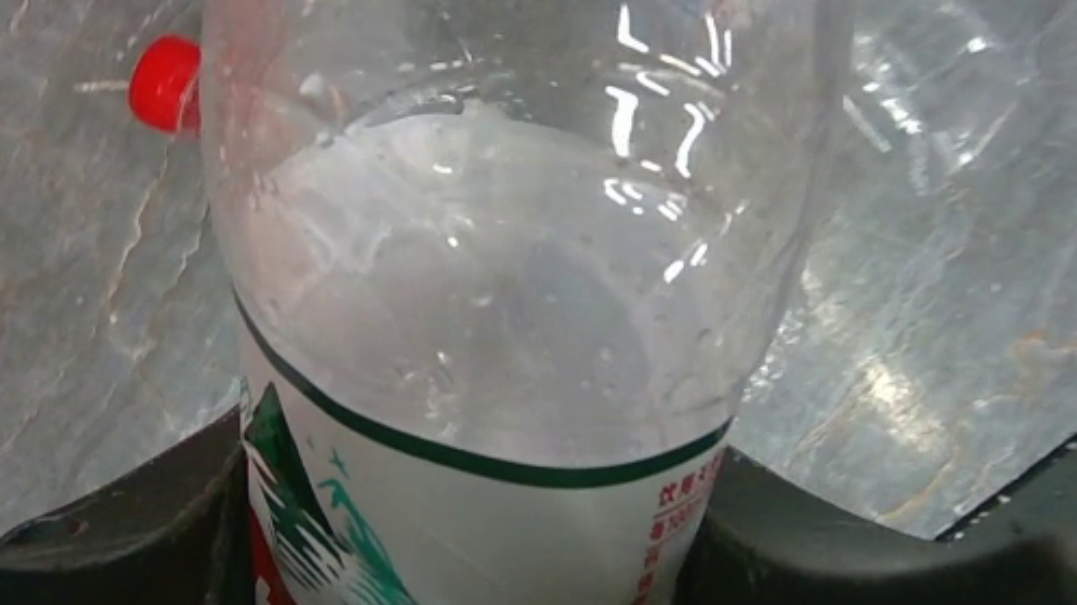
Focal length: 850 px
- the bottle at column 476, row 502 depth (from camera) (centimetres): 7.0
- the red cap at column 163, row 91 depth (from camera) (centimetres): 27.0
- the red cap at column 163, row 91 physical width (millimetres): 21
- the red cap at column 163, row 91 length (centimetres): 3.0
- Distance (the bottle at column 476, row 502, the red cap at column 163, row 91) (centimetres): 23.5
